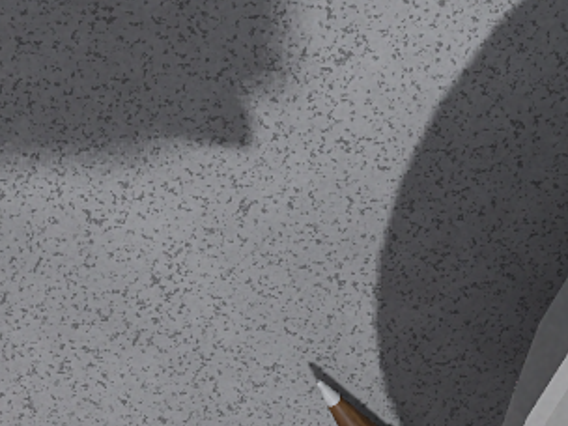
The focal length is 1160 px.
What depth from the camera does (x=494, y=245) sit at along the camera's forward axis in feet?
0.74

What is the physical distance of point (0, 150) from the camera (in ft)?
0.68

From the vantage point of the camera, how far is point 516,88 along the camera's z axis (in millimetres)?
205

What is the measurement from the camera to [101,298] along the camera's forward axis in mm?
226

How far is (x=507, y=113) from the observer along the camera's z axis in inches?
8.19
